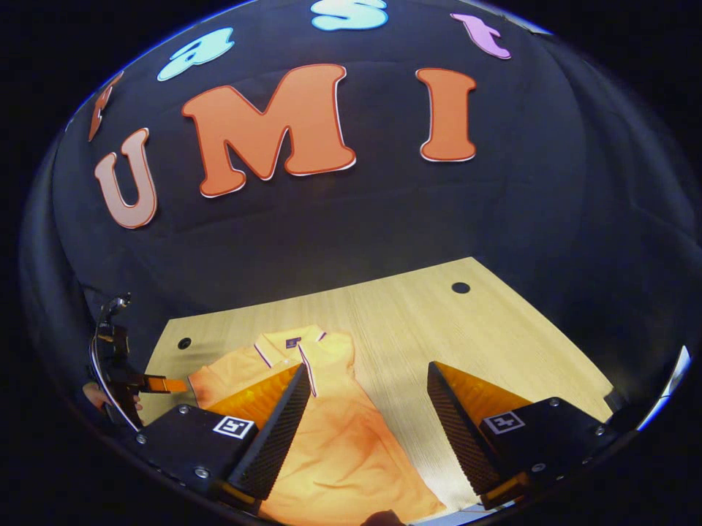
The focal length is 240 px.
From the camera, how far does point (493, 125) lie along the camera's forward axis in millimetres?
429

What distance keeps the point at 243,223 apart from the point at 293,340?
337 millimetres

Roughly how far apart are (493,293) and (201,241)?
797 mm

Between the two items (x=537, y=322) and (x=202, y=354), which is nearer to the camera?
(x=537, y=322)

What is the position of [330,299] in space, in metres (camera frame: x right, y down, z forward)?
(-0.057, 0.118, 0.654)

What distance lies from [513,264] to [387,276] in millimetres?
470

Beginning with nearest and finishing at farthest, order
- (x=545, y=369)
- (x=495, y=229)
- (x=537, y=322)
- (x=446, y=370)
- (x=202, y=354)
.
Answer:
(x=446, y=370) → (x=545, y=369) → (x=537, y=322) → (x=202, y=354) → (x=495, y=229)

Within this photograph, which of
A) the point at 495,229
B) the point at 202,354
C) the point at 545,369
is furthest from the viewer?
the point at 495,229

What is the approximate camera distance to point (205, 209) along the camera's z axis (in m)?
0.470

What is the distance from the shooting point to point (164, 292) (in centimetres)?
57.2

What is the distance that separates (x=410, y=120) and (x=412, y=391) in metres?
0.623

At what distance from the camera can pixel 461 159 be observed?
1.612ft

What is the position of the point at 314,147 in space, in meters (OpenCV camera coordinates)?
(-0.078, -0.274, 0.432)

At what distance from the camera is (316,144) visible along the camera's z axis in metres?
0.428

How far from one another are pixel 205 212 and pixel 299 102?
1.154 ft

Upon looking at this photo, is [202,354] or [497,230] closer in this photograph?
[202,354]

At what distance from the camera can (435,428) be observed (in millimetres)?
274

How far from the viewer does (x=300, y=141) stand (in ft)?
1.370

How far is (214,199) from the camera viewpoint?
1.513 feet

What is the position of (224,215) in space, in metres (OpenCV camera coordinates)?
(-0.301, -0.130, 0.491)

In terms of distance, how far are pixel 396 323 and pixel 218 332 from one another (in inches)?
19.44

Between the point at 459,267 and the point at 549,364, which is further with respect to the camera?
the point at 459,267

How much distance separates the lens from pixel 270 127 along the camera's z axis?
1.263 feet
